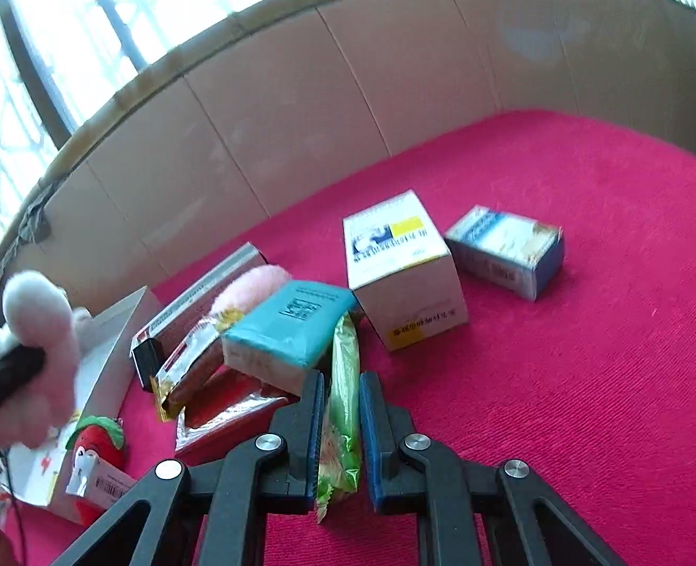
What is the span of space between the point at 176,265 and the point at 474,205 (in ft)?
1.468

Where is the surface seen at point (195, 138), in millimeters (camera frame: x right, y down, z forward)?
(-212, -207, 394)

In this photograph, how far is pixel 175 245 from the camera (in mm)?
465

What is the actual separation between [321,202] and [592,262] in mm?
338

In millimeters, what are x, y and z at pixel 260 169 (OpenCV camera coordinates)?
(-123, -165, 437)

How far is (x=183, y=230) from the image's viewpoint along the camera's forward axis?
45.7 cm

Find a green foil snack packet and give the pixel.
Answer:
(343, 408)

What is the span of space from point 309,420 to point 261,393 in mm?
79

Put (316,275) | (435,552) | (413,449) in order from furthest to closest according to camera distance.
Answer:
(316,275) → (413,449) → (435,552)

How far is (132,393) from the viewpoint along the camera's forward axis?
278 millimetres

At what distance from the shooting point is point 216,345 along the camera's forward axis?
6.65 inches

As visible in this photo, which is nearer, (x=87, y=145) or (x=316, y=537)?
(x=316, y=537)

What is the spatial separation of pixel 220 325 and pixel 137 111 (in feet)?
1.299

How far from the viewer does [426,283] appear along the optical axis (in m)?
0.163

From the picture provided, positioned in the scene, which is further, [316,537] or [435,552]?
[316,537]

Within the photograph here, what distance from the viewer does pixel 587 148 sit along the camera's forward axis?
10.62 inches

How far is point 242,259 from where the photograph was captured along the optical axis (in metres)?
0.317

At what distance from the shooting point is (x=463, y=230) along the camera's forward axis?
8.02 inches
